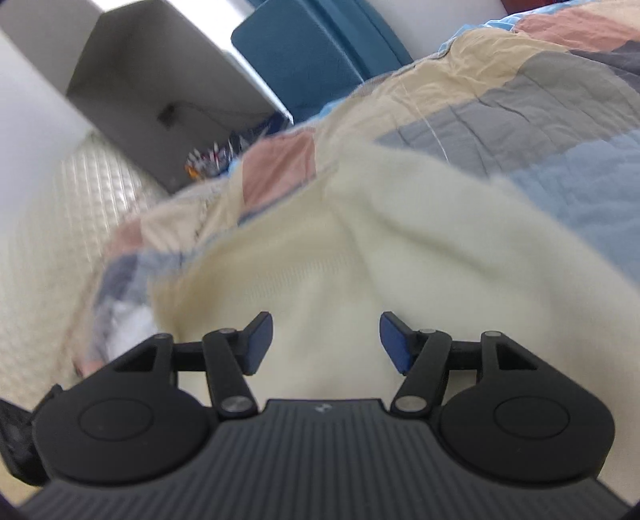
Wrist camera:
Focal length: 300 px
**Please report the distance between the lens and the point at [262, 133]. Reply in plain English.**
Maybe 112.9 cm.

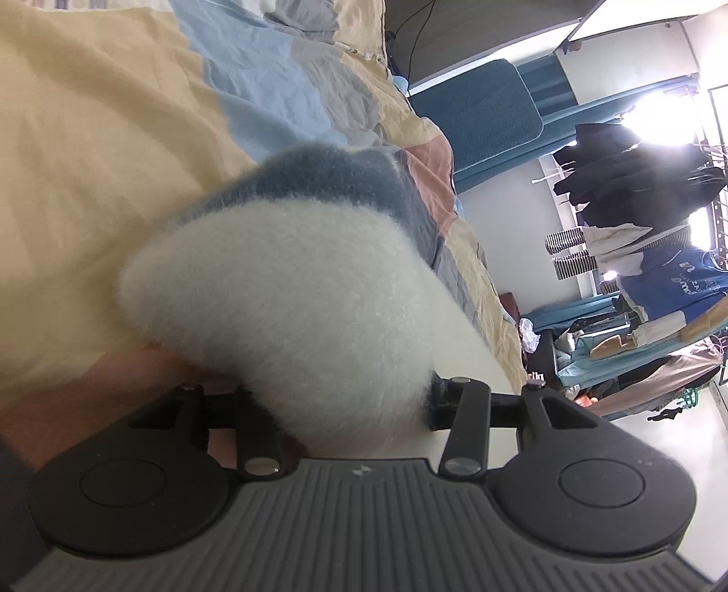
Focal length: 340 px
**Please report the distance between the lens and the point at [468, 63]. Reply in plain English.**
Maybe 105.4 cm.

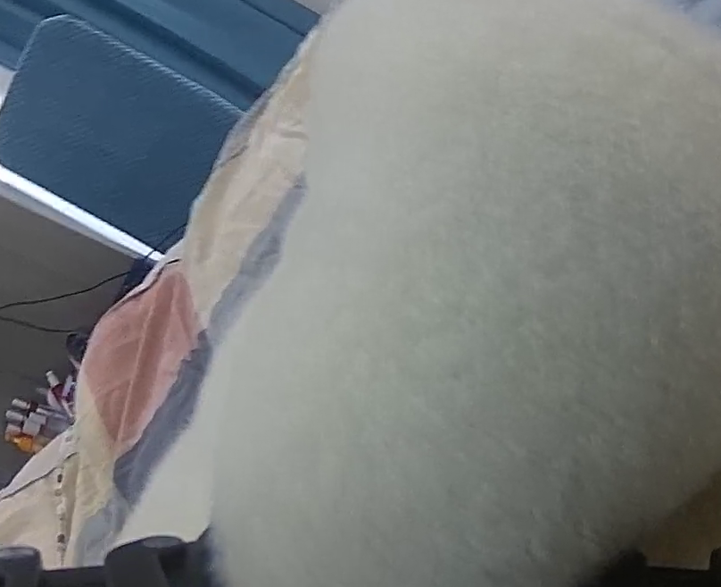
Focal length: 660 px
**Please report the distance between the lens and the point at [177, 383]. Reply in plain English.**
Maybe 53.2 cm.

